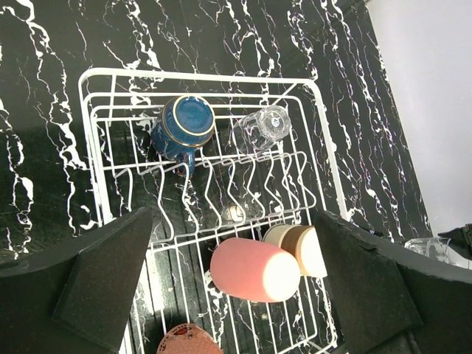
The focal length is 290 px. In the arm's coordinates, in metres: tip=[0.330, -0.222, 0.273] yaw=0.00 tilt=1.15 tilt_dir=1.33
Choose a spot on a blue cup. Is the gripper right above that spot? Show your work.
Blue cup: pixel (182, 129)
Where the gripper would land: (139, 233)
Error right in the image ≈ 0.017 m
Error up in the image ≈ 0.108 m
Image right, in the arm's axes = (cos(yaw), sin(yaw)) = (cos(0.00), sin(0.00)) = (1.000, 0.000)
Image up, in the arm's axes = (-sin(yaw), cos(yaw)) = (0.000, 1.000)
Move = error right × image right + error up × image up = 0.017 × (1.000, 0.000) + 0.108 × (0.000, 1.000) = (0.017, 0.108) m
Goal = tip + move = (0.330, -0.222) + (0.017, 0.108) = (0.347, -0.114) m
Distance to move = √(0.017² + 0.108²) = 0.109 m
Lined up (within 0.02 m)? 0.109 ≥ 0.02, so no
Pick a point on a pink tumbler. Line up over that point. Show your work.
Pink tumbler: pixel (249, 269)
Where the gripper would land: (139, 233)
Error right in the image ≈ 0.101 m
Error up in the image ≈ -0.040 m
Image right, in the arm's axes = (cos(yaw), sin(yaw)) = (cos(0.00), sin(0.00)) = (1.000, 0.000)
Image up, in the arm's axes = (-sin(yaw), cos(yaw)) = (0.000, 1.000)
Move = error right × image right + error up × image up = 0.101 × (1.000, 0.000) + (-0.040) × (0.000, 1.000) = (0.101, -0.040) m
Goal = tip + move = (0.330, -0.222) + (0.101, -0.040) = (0.431, -0.262) m
Distance to move = √(0.101² + (-0.040)²) = 0.109 m
Lined up already (within 0.02 m)? 0.109 ≥ 0.02, so no
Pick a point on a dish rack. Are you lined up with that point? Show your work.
Dish rack: pixel (237, 195)
Where the gripper would land: (139, 233)
Error right in the image ≈ 0.142 m
Error up in the image ≈ 0.063 m
Image right, in the arm's axes = (cos(yaw), sin(yaw)) = (cos(0.00), sin(0.00)) = (1.000, 0.000)
Image up, in the arm's axes = (-sin(yaw), cos(yaw)) = (0.000, 1.000)
Move = error right × image right + error up × image up = 0.142 × (1.000, 0.000) + 0.063 × (0.000, 1.000) = (0.142, 0.063) m
Goal = tip + move = (0.330, -0.222) + (0.142, 0.063) = (0.472, -0.159) m
Distance to move = √(0.142² + 0.063²) = 0.155 m
Lined up (within 0.02 m)? 0.155 ≥ 0.02, so no
